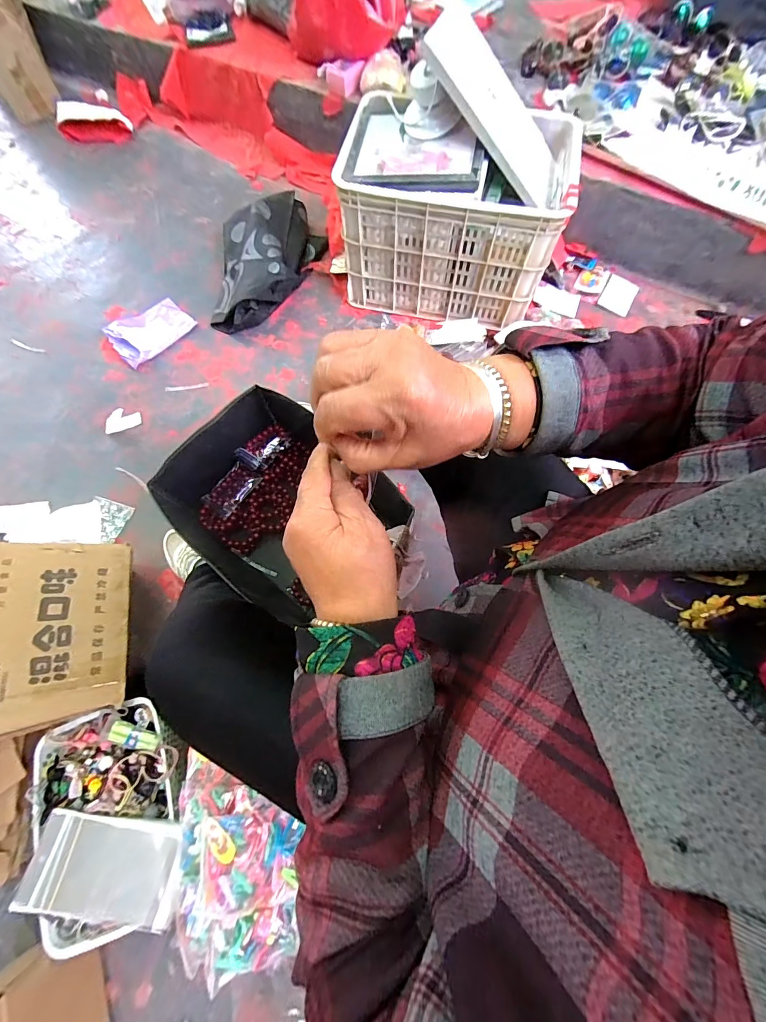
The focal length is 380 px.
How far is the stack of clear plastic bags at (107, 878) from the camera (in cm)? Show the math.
Edge pixels: (24, 871), (178, 890)
Physical size ≈ 21.5 cm
Apparent size = √((178 - 24)² + (890 - 871)²) = 155 px
Depth = focal length × physical size / apparent size = 380 × 21.5 / 155 = 52.7 cm
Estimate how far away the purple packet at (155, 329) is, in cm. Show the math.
Edge pixels: (115, 351), (180, 308)
Physical size ≈ 21.1 cm
Apparent size = √((180 - 115)² + (351 - 308)²) = 78 px
Depth = focal length × physical size / apparent size = 380 × 21.1 / 78 = 102.8 cm
